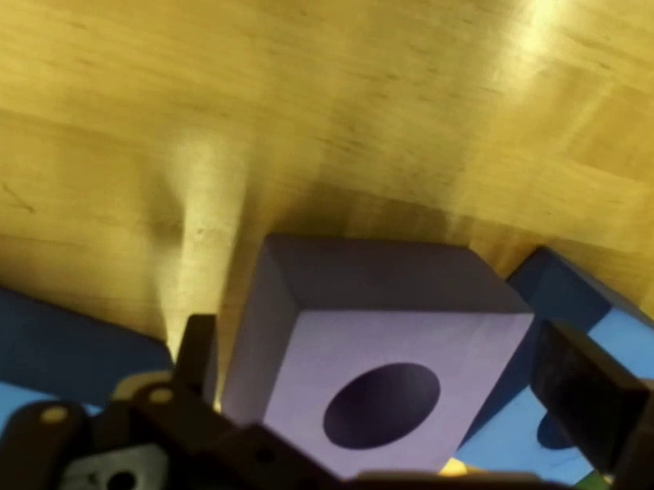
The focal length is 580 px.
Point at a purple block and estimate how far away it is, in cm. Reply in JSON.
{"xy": [397, 342], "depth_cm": 16.1}
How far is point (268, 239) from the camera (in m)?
0.178
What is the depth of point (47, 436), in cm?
9.9
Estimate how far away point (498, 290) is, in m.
0.177
